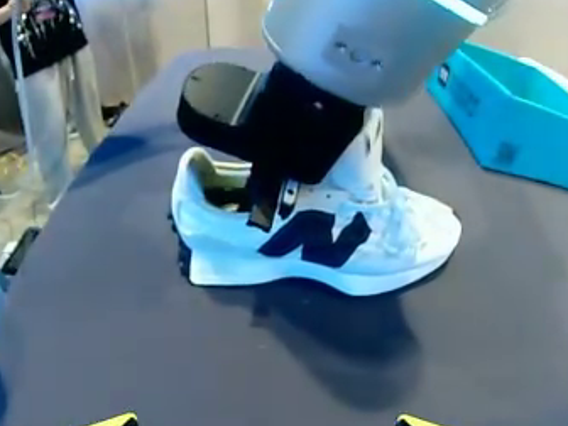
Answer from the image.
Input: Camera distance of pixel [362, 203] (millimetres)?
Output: Roughly 304 millimetres.
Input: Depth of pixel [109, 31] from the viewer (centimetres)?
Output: 191.8 centimetres, roughly.
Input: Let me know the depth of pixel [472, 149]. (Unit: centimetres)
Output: Approximately 56.2 centimetres.
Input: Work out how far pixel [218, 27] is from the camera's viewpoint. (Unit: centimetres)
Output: 191.1 centimetres or so.
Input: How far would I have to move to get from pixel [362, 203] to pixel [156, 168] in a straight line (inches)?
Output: Straight line: 12.4 inches.
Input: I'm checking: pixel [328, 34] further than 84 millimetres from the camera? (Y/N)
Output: Y.
